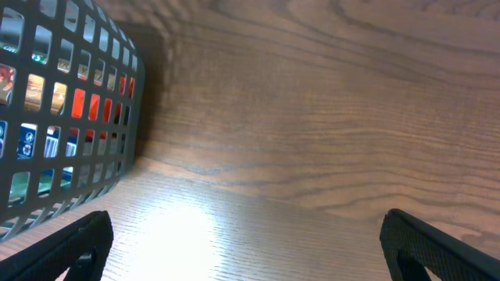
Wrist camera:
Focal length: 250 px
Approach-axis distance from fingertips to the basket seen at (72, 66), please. I'd say 14.8 centimeters.
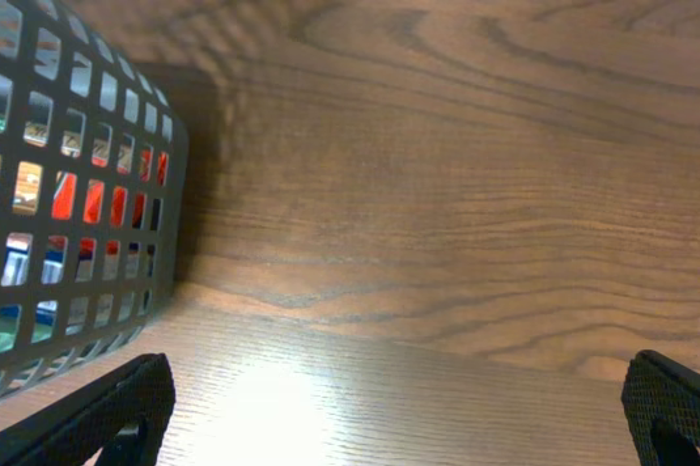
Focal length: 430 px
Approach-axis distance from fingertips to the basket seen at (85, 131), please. I'd say 17.4 centimeters.
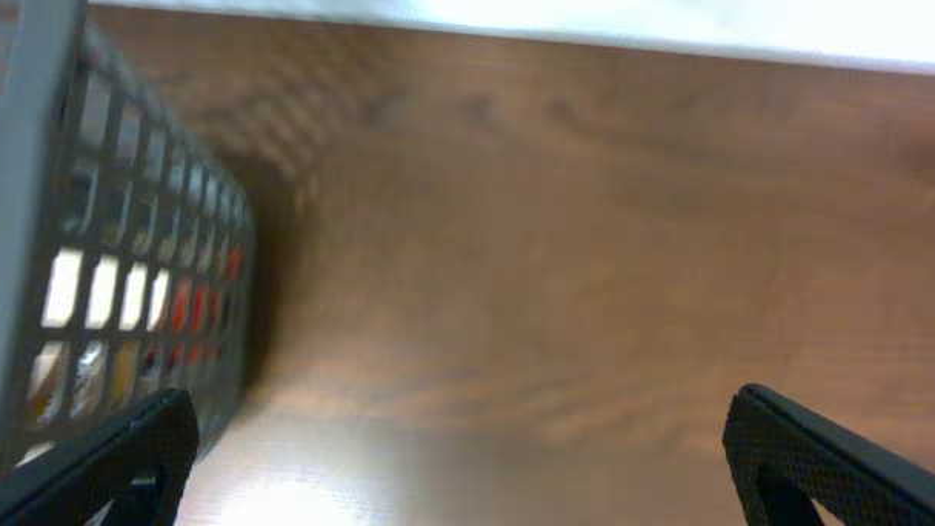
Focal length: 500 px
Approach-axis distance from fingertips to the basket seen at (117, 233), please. I'd say 12.8 centimeters.
